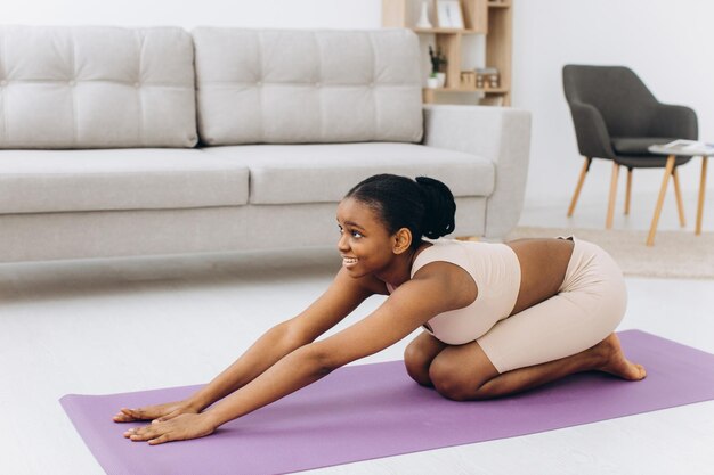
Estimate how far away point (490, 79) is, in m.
5.297
